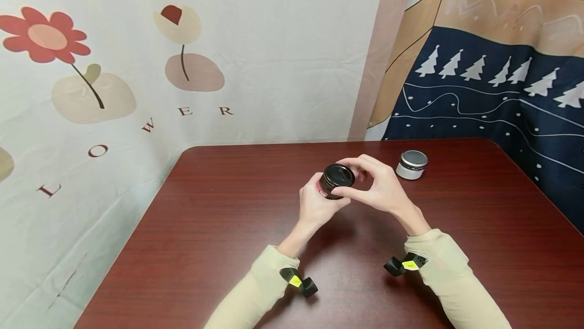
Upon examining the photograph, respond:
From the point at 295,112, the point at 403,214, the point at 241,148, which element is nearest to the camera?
the point at 403,214

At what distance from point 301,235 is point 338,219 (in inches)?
6.73

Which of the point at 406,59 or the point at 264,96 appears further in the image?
the point at 264,96

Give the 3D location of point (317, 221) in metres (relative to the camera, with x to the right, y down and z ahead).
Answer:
(0.030, 0.110, 0.371)

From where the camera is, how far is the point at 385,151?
26.74 inches

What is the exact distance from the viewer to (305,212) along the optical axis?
15.05 inches

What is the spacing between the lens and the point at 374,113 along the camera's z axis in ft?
2.038

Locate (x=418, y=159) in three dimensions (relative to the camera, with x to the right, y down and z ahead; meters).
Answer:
(0.305, -0.014, 0.552)

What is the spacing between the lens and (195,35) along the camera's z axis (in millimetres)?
476

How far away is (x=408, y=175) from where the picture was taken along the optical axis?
0.566 m

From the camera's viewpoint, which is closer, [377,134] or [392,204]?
[392,204]

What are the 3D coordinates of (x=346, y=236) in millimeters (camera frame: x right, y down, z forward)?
(102, 179, 480)

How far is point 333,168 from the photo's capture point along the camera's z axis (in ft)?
1.257

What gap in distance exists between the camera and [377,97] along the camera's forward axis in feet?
1.894

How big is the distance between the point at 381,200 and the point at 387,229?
0.179 m

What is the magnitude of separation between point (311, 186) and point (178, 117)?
492mm

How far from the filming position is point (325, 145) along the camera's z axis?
0.740 meters

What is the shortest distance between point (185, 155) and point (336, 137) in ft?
1.669

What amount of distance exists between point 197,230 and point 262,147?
1.133 feet

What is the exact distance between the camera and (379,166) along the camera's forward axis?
36.1 cm

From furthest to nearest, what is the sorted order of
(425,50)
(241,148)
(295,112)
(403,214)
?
(241,148), (295,112), (425,50), (403,214)

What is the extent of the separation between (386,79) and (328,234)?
0.440m

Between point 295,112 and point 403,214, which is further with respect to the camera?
point 295,112
